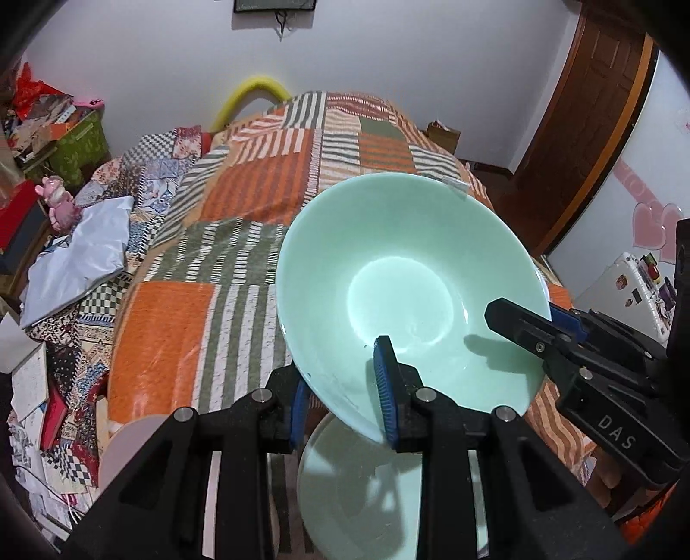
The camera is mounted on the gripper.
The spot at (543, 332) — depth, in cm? Roughly 9.8 centimetres.
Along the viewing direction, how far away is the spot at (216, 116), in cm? Roughly 116.5 centimetres.
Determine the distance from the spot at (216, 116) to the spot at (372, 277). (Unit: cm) Roughly 155.0 centimetres.
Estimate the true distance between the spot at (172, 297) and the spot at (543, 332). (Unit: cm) Roughly 34.2 centimetres.
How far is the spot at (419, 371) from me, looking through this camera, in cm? Roughly 13.7 centimetres.
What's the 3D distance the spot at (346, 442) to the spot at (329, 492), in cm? Roughly 4.6 centimetres.
